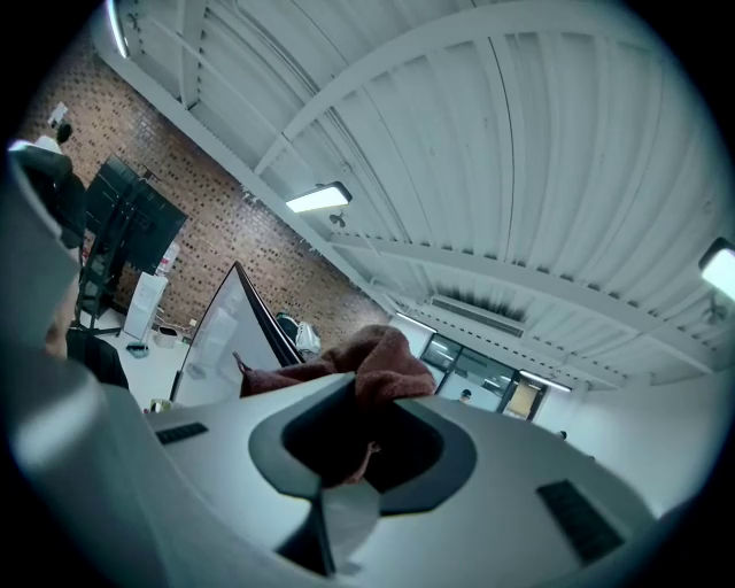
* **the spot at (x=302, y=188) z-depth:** 217 cm
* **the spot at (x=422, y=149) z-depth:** 92 cm
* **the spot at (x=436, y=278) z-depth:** 251 cm
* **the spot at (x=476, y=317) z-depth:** 212 cm
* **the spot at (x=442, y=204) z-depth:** 126 cm
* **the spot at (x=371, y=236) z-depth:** 248 cm
